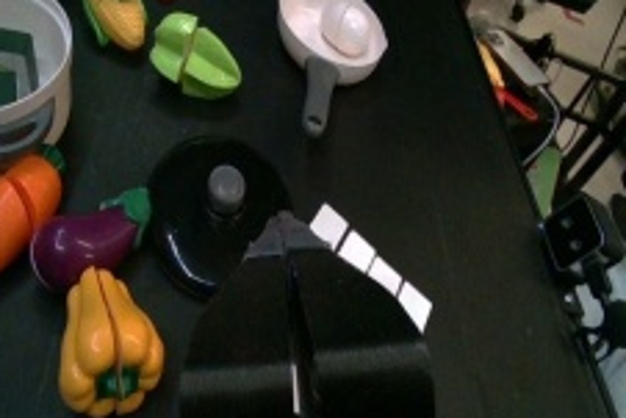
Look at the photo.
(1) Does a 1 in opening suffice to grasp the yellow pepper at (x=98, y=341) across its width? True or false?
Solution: False
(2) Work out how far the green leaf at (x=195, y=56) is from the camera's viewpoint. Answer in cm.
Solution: The depth is 36.4 cm.
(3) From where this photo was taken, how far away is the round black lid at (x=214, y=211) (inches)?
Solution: 11.8 in or so.
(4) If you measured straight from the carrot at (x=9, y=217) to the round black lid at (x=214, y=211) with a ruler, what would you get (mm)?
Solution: Approximately 123 mm.
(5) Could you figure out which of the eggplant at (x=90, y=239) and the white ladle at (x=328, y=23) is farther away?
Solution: The white ladle lies farther out.
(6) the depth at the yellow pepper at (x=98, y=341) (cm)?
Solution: 21.1 cm.
